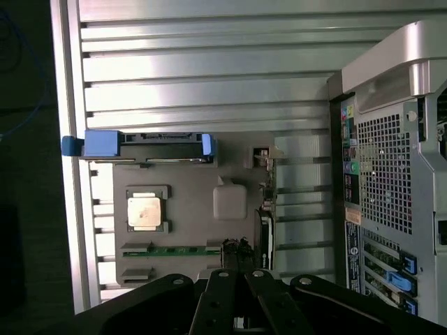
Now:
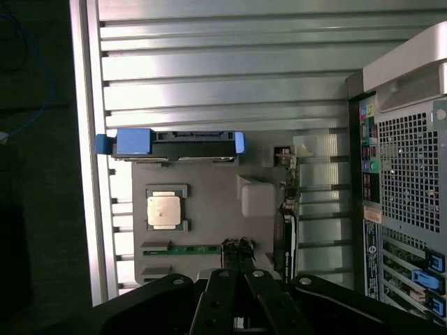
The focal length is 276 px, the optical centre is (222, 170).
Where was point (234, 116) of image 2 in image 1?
[215, 117]
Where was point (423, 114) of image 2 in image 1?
[397, 116]
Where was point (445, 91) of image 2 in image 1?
[415, 93]
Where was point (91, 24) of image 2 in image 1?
[71, 25]
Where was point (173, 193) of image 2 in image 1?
[153, 194]
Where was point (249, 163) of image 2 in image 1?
[229, 164]
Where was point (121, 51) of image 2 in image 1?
[103, 52]
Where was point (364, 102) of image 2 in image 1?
[345, 103]
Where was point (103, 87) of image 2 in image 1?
[84, 88]
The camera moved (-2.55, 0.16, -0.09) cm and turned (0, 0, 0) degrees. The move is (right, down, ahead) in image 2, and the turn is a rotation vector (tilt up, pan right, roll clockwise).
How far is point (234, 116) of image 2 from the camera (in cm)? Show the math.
In image 1: (215, 117)
Lens distortion: small
With the camera's turn undone = (215, 117) rotated by (0, 0, 0) degrees = (215, 117)
Parallax in x = 215 - 234 = -19 px
Pixels from centre = 215 - 222 = -7 px
Depth = (focal length * move right - pixels from centre * move ahead) / parallax = (276 * (-2.55) - (-7) * (-0.09)) / (-19) = (-703.8 - 0.63) / (-19) = -704.43 / (-19) = 37.1 cm
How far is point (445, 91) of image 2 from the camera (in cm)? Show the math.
In image 1: (415, 93)
Lens distortion: small
With the camera's turn undone = (415, 93) rotated by (0, 0, 0) degrees = (415, 93)
Parallax in x = 415 - 445 = -30 px
Pixels from centre = 415 - 222 = 193 px
Depth = (focal length * move right - pixels from centre * move ahead) / parallax = (276 * (-2.55) - 193 * (-0.09)) / (-30) = (-703.8 - (-17.37)) / (-30) = -686.43 / (-30) = 22.9 cm
